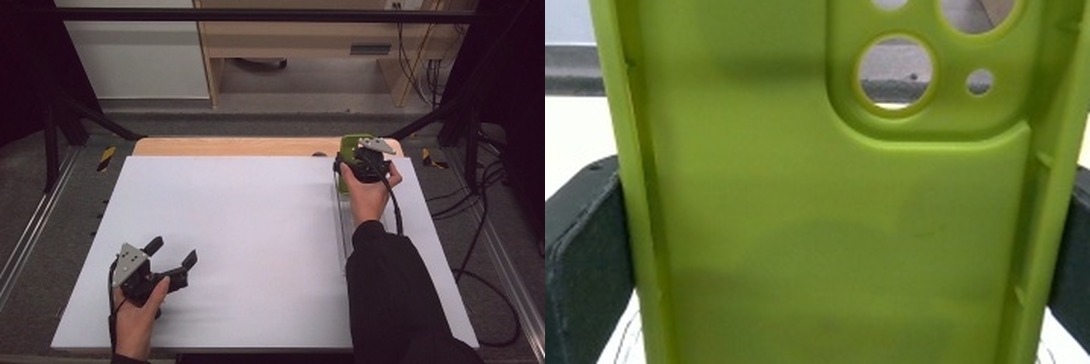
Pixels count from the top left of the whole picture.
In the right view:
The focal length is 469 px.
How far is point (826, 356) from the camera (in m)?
0.094
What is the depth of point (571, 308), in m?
0.065
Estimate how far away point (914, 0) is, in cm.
7.1
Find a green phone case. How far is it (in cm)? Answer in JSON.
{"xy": [849, 214], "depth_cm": 8.3}
